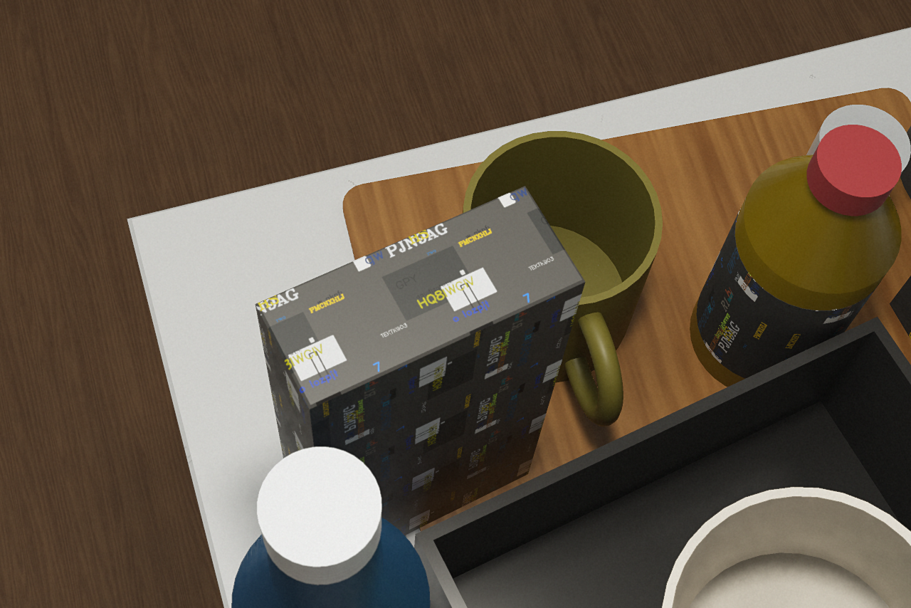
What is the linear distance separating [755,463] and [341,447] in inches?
8.69

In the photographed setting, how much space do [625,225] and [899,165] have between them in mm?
136

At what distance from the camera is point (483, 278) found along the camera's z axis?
41.7 centimetres

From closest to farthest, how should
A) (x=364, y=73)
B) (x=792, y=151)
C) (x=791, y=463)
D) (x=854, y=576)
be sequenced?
(x=854, y=576)
(x=791, y=463)
(x=792, y=151)
(x=364, y=73)

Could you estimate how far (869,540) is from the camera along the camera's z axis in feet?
1.52

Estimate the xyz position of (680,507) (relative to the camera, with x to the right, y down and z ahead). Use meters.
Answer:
(0.093, 0.085, 0.574)

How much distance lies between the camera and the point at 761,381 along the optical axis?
0.52m

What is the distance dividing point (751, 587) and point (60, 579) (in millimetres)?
1012

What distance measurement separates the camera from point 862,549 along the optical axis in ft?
1.56

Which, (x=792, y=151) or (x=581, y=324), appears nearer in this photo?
(x=581, y=324)

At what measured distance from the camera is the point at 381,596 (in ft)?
1.25

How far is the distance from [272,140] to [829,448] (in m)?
1.12

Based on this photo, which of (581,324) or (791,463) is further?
(791,463)

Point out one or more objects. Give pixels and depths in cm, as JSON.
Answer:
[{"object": "box", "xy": [428, 357], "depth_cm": 40.8}]

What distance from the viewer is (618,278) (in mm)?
618

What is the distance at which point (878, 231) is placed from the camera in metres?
0.50

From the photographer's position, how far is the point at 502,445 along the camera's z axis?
0.52 meters

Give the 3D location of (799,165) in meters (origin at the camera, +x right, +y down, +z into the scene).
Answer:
(0.127, -0.051, 0.510)
